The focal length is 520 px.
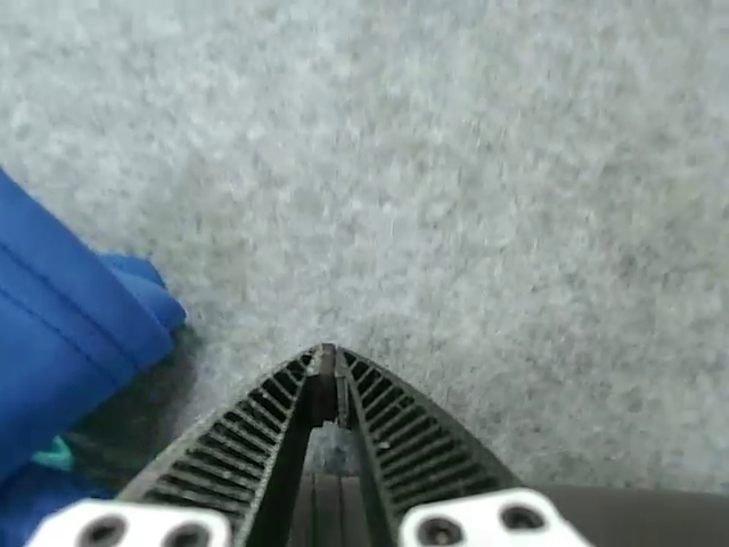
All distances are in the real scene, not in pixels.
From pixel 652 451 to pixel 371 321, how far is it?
0.080 meters

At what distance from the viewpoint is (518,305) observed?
0.144m

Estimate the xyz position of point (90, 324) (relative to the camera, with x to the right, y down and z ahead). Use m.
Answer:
(-0.053, 0.012, 0.106)

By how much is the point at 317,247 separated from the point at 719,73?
5.48 inches

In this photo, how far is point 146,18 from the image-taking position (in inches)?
6.58

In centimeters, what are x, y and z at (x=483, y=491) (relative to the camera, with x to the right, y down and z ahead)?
(2.0, 3.5, 8.1)

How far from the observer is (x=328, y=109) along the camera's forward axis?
159 millimetres

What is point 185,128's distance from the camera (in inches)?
6.20

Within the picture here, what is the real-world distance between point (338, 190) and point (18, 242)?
8.2cm

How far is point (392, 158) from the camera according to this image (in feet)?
0.510

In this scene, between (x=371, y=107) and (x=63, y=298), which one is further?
(x=371, y=107)

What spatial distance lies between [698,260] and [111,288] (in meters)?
0.154

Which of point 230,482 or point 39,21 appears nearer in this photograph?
point 230,482

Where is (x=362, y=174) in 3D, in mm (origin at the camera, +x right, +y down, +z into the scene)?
(3, -27, 154)

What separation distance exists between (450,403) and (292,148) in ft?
0.283

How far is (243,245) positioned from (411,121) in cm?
6.3

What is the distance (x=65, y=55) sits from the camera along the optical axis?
164mm

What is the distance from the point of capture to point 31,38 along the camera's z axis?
0.165 meters

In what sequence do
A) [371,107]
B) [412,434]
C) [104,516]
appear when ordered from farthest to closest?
[371,107], [412,434], [104,516]

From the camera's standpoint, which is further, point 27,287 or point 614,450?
point 614,450

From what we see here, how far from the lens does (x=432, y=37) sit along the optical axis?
16.6cm

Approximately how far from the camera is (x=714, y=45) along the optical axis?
6.55 inches

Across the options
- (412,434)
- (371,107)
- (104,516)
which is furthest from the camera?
(371,107)
